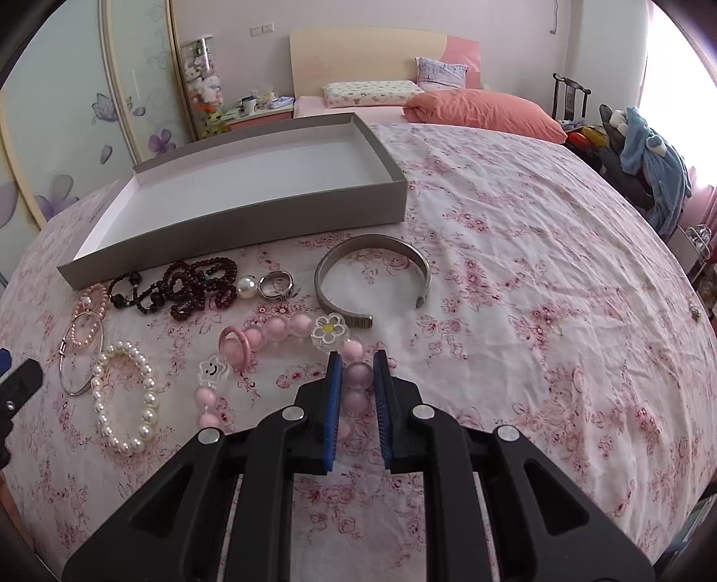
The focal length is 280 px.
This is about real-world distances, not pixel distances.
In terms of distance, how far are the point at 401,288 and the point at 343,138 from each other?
0.792 feet

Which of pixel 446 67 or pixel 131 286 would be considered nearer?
pixel 131 286

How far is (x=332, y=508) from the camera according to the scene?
0.281 feet

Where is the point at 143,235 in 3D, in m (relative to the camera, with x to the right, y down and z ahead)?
(-0.151, -0.039, 0.148)

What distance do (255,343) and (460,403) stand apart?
4.07 inches

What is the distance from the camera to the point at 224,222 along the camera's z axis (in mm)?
161

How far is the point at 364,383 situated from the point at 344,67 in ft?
7.08

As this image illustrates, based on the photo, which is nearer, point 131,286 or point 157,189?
point 131,286

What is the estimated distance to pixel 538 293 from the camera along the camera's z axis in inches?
5.97

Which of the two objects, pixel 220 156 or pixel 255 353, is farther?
pixel 220 156

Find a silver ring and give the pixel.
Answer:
(276, 284)

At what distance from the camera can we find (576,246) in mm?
183

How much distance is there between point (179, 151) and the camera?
0.28m

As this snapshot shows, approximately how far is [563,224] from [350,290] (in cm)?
21.2

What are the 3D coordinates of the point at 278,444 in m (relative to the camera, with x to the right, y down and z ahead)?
(-0.021, 0.041, 0.063)

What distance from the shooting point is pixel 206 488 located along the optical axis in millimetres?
45

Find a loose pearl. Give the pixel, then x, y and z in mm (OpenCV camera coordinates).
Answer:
(247, 287), at (-64, -2, 150)

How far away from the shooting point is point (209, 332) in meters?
0.14

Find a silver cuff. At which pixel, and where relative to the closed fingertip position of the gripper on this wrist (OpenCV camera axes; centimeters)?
(372, 244), offset (0.8, -6.7, 5.0)

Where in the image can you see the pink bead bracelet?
(278, 326)

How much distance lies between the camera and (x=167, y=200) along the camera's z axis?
0.24m
